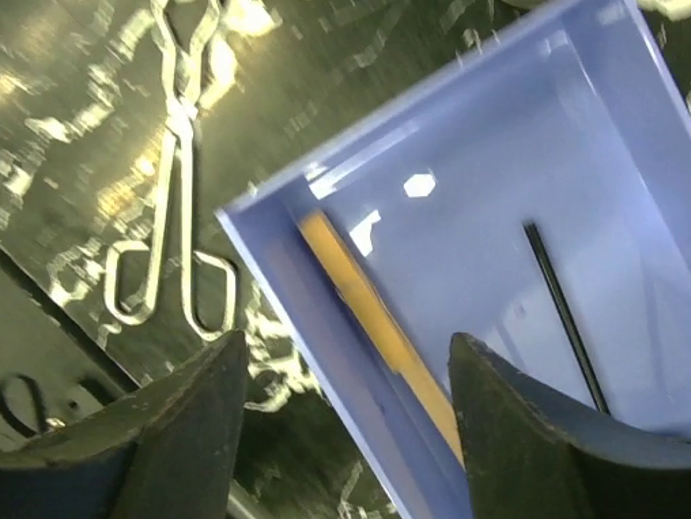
Measured from the camera, the wooden clamp at 376,326 is 26.9 cm away.
Measured from the camera, the forceps at 178,147 is 29.0 cm away.
Measured from the camera, the blue bin at 675,121 is 18.5 cm away.
Measured from the camera, pixel 123,123 is 29.3 cm away.
Measured from the camera, pixel 18,218 is 31.4 cm away.
Measured from the camera, the thin black rod at 566,318 is 26.4 cm away.
The real-world distance between the blue bin at 675,121 and the thin black rod at 566,318 is approximately 11.0 cm.
